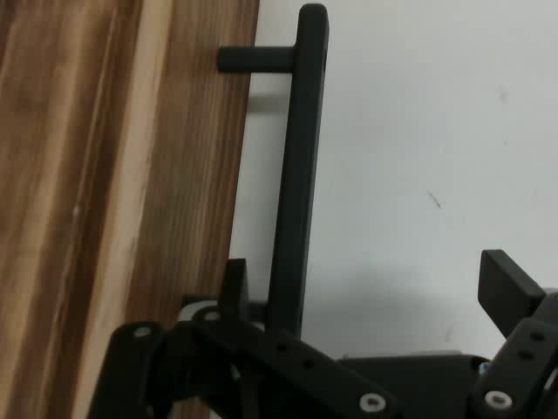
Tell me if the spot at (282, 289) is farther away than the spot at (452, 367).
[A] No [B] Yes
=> B
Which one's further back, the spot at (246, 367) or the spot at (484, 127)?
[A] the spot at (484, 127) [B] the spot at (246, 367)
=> A
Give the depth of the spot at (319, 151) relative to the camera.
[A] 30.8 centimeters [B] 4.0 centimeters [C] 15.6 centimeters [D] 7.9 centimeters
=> A
